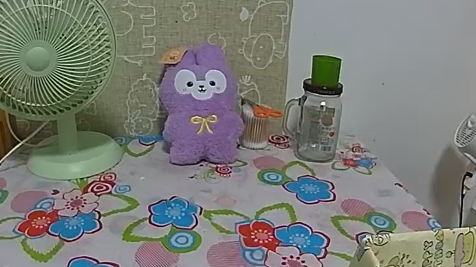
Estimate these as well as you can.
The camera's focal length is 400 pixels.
With y measured upward from the image's bottom edge, which of the purple plush toy or the green fan comes first when sorting by y descending?

the green fan

If the camera image were flipped horizontally, on which side of the green fan would the purple plush toy appear, right or left?

left

Which appears later when sweeping across the photo from left to right, the purple plush toy or the green fan?

the purple plush toy

If the image were displayed upside down on a monitor, which of the green fan or the purple plush toy would a viewer see further down the screen?

the green fan

